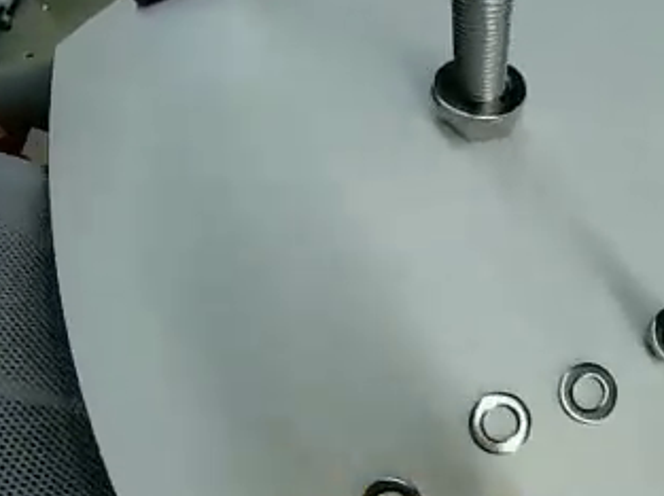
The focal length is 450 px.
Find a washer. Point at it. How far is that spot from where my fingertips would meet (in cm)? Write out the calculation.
Where the fingertips would meet: pixel (424, 493), depth ≈ 12.8 cm
Washer: pixel (497, 401), depth ≈ 14.0 cm
Forward = object depth - fingertip depth = 14.0 - 12.8 = 1.2 cm
Right of the fingertips ≈ 2.4 cm
Down from the fingertips ≈ -2.6 cm
Distance = √(forward² + right² + down²) = √(1.2² + 2.4² + (-2.6)²) = 3.7 cm
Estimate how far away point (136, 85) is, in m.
0.218
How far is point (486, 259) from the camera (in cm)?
15.6
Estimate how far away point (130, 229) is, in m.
0.183
